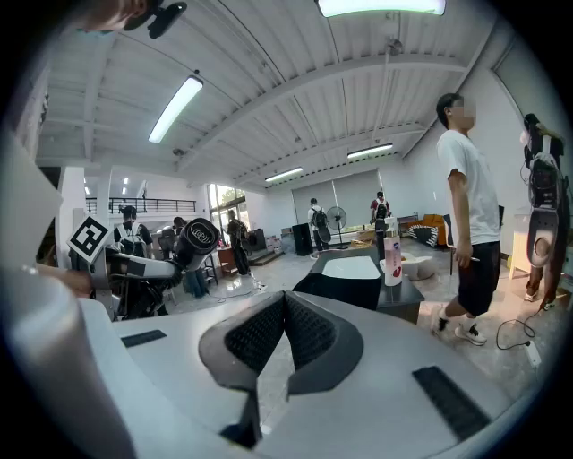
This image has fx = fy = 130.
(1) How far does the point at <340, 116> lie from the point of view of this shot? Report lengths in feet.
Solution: 6.9
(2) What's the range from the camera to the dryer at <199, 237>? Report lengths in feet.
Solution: 0.7
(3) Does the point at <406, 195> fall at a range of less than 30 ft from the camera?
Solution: Yes
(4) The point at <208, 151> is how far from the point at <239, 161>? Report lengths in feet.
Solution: 3.1
